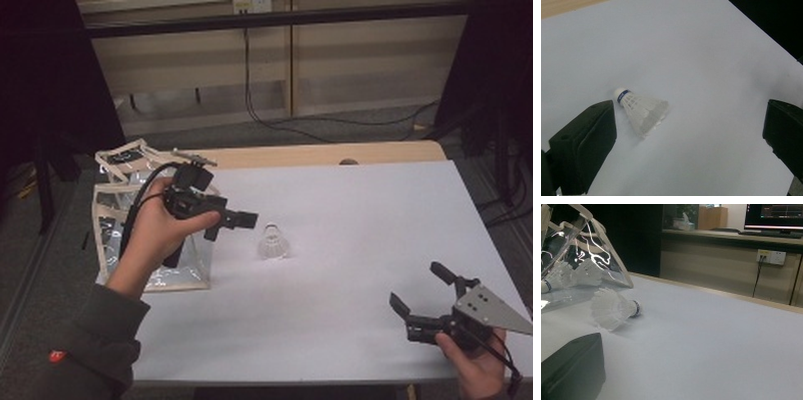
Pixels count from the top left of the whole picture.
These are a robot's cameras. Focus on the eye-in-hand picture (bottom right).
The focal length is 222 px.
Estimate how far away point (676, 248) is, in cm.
125.7
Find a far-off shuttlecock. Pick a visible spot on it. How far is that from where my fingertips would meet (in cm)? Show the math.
Where the fingertips would meet: pixel (703, 339), depth ~ 11.2 cm
Far-off shuttlecock: pixel (612, 308), depth ~ 31.5 cm
Forward = object depth - fingertip depth = 31.5 - 11.2 = 20.3 cm
Right of the fingertips ~ -11.3 cm
Down from the fingertips ~ -3.1 cm
Total distance = sqrt(forward**2 + right**2 + down**2) = sqrt(20.3**2 + (-11.3)**2 + (-3.1)**2) = 23.4 cm
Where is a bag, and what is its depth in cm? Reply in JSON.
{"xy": [547, 265], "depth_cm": 36.4}
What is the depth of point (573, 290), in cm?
42.2
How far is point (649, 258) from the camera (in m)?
1.145
